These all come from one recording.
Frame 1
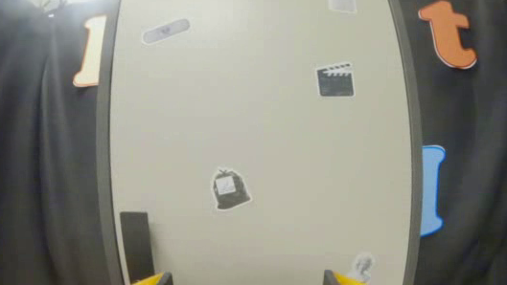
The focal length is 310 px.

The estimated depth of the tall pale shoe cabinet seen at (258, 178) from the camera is 323 mm.
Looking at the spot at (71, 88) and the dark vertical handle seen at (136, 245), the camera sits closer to the dark vertical handle seen at (136, 245).
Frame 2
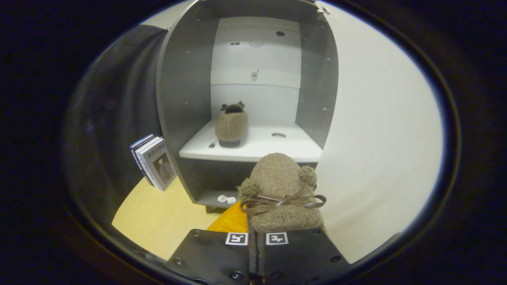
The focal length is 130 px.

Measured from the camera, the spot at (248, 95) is 456 mm away.
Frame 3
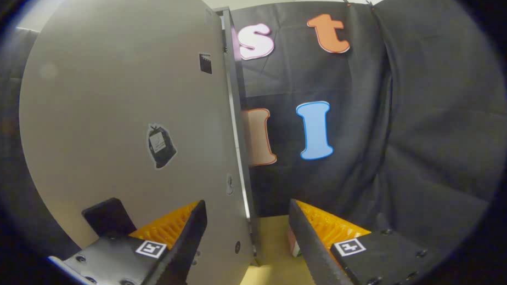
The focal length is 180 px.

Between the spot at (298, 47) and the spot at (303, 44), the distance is 40 mm.
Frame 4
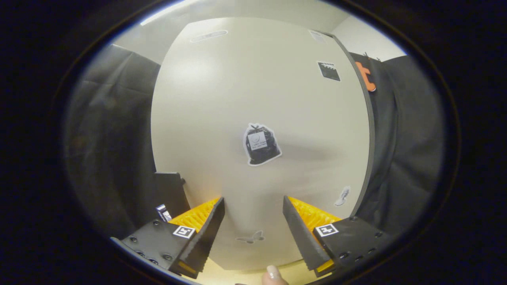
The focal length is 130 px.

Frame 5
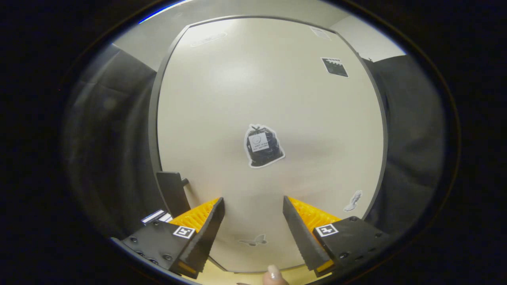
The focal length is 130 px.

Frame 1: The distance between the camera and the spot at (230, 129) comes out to 325 mm.
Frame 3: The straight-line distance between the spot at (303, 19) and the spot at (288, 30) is 136 mm.
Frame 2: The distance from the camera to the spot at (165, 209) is 393 mm.
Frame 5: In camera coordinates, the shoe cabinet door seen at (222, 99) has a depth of 144 mm.
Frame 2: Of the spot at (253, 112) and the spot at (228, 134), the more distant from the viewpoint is the spot at (253, 112).
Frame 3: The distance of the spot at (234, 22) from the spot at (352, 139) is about 1068 mm.
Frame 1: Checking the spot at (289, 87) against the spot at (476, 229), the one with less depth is the spot at (289, 87).
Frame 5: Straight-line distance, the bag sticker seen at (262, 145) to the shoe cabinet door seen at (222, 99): 81 mm.
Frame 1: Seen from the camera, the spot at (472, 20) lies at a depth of 852 mm.
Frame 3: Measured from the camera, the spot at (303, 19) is 780 mm away.
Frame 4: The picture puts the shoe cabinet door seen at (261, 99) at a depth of 147 mm.
